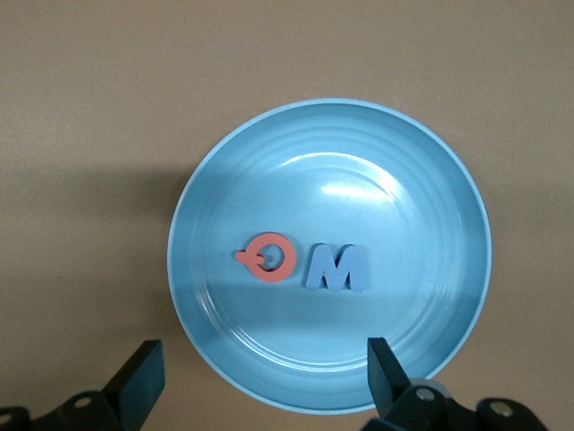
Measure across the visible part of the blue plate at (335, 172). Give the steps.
Real size ≈ 19.7 cm
Edges: (184, 328), (472, 181)
Apparent size = √((472 - 184)² + (328 - 181)²) = 323 px
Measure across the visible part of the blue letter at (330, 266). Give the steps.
Real size ≈ 3.7 cm
Edges: (309, 266), (365, 268)
Apparent size = √((365 - 309)² + (268 - 266)²) = 56 px
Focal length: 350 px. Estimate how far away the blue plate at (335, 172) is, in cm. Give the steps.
Distance from the camera = focal length · real size / apparent size = 350 · 19.7 / 323 = 21.3 cm
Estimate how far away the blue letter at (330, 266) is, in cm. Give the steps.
Distance from the camera = focal length · real size / apparent size = 350 · 3.7 / 56 = 23.1 cm
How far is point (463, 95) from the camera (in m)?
0.227
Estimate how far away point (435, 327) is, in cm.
23.0
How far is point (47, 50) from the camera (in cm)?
21.8
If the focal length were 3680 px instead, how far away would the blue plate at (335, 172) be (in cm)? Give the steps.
Distance from the camera = focal length · real size / apparent size = 3680 · 19.7 / 323 = 224.4 cm
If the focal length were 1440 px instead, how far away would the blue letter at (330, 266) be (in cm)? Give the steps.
Distance from the camera = focal length · real size / apparent size = 1440 · 3.7 / 56 = 95.1 cm
